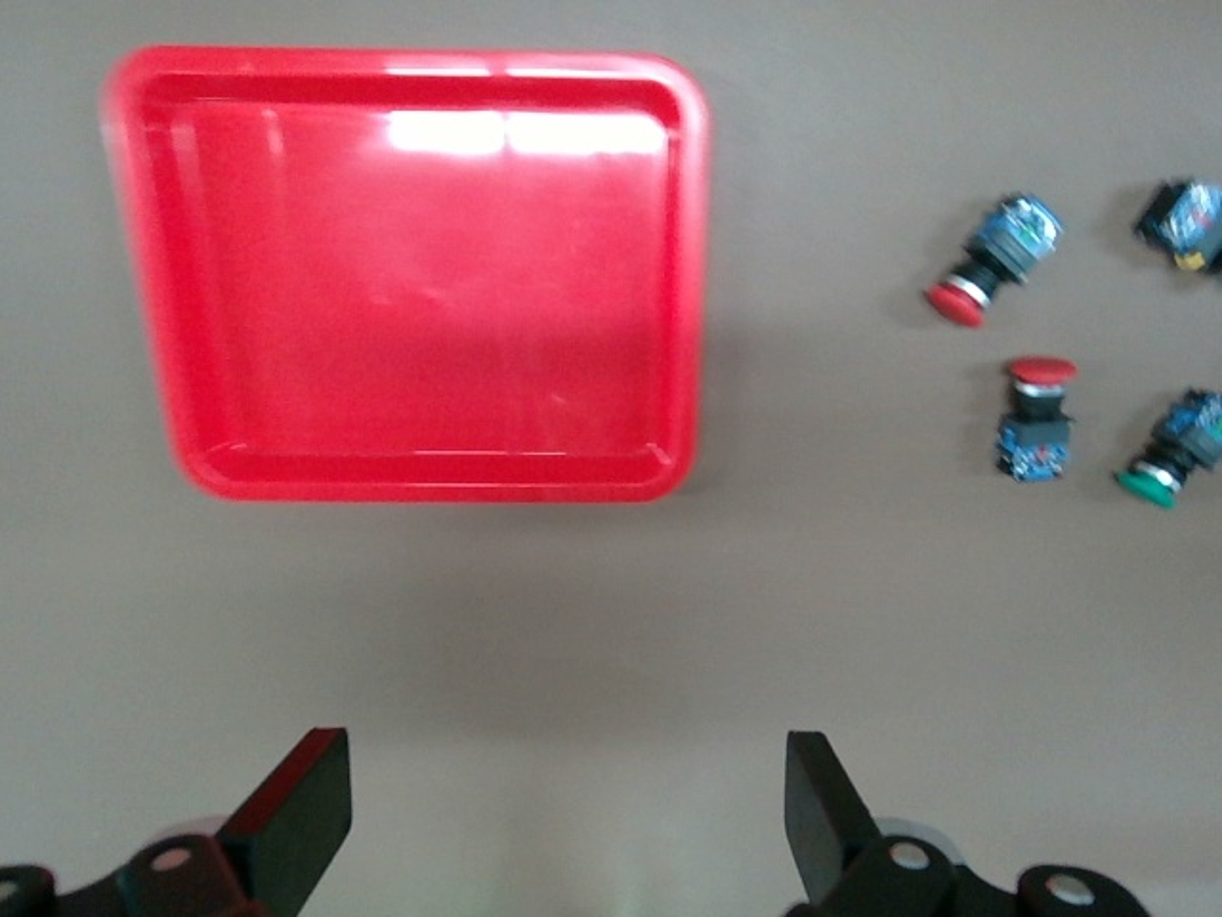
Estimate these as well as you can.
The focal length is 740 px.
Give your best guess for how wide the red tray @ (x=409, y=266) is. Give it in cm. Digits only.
33.3
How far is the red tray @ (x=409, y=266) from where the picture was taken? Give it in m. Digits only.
0.462
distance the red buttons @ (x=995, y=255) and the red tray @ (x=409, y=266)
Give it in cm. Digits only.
35.9
